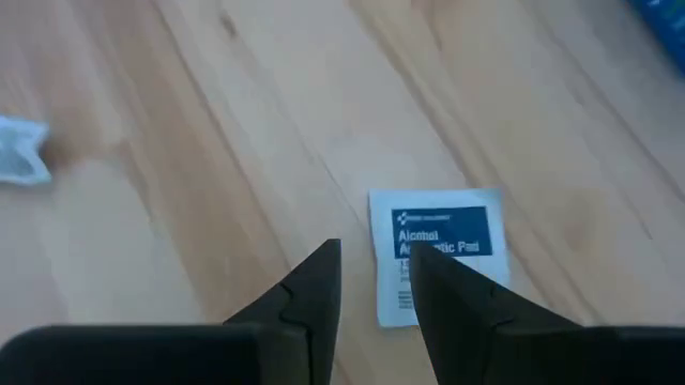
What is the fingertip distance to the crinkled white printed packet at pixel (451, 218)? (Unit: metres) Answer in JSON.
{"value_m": 0.04}

